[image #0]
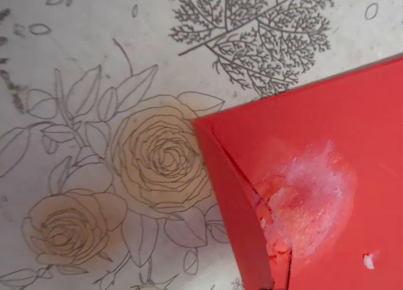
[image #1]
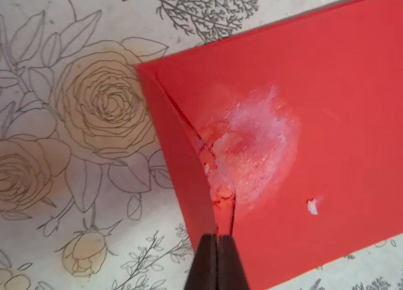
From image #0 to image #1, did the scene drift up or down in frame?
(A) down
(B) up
B
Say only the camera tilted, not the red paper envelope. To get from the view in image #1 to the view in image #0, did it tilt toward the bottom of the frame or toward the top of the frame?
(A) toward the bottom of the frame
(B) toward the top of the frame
B
